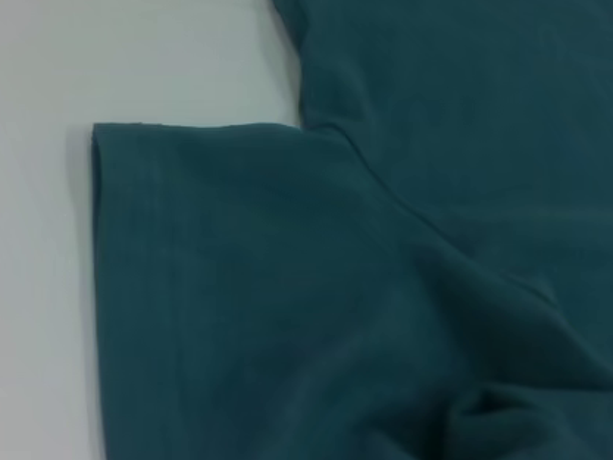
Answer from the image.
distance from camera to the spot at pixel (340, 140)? About 11.8 inches.
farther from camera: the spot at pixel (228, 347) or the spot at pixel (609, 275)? The spot at pixel (609, 275).
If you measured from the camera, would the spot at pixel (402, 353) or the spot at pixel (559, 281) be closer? The spot at pixel (402, 353).
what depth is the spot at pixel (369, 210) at About 11.1 inches.
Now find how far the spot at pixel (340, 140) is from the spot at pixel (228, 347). About 3.9 inches.
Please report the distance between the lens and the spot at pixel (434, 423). About 9.4 inches.
